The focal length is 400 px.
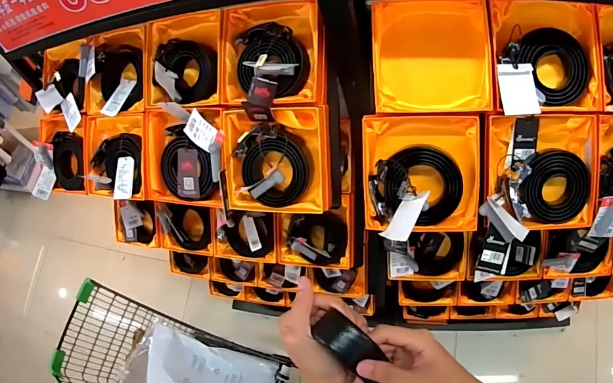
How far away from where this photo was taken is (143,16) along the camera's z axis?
0.550 m

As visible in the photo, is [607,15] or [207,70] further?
[207,70]

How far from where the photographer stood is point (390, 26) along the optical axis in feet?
1.590

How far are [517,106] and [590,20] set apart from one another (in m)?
0.172

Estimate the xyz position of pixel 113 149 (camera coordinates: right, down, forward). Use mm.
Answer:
(-348, -68, 659)

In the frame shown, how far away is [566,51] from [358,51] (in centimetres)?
27.6

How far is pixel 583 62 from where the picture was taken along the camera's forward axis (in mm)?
410

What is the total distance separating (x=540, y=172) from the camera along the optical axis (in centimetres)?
45.1

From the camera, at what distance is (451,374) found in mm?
348

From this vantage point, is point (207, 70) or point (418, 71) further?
point (207, 70)

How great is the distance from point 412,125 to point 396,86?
0.200 feet

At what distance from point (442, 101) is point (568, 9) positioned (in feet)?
0.721

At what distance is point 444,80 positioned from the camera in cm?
50.5

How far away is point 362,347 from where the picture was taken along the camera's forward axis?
1.168 ft

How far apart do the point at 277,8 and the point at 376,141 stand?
237 mm

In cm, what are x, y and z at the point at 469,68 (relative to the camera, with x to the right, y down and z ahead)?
(21.9, -16.5, 49.4)

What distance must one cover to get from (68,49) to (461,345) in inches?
63.73

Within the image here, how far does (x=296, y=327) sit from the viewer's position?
0.364m

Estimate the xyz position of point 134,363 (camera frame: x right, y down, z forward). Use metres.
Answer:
(-0.595, 0.594, 1.200)

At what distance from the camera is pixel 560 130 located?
1.469 feet
